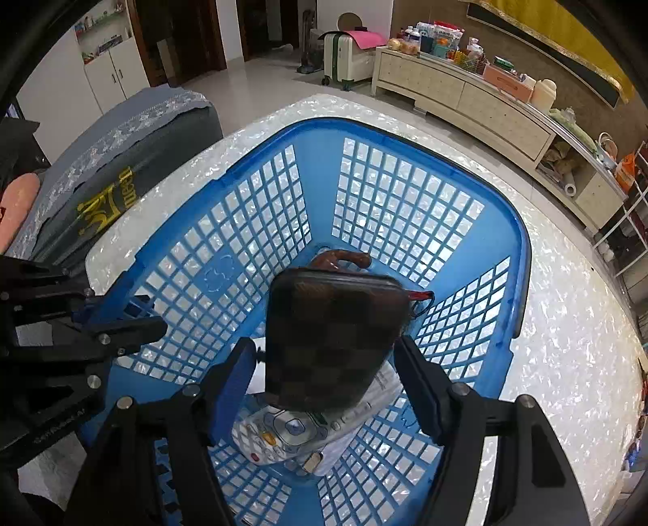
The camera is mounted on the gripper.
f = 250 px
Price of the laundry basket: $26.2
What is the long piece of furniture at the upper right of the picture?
It's a long, low, light-coloured cabinet with items on top.
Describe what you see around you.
A blue plastic basket sits on a shiny, pale round surface, and a dark checkered case is held up over it between my gripper's jaws. Behind it is a room with a long, low cabinet cluttered with bottles and other items along the right, and a suitcase near the back. On the left are a dark bag with yellow lettering, some patterned fabric and white cupboards.
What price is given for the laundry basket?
$26.2
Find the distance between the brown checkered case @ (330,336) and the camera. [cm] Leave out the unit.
10.9
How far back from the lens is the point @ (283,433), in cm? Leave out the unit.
16.1
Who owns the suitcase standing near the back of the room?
I can't tell from the photo who owns it.
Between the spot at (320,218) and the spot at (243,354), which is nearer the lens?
spot at (243,354)
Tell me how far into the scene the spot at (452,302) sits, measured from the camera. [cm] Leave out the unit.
18.3
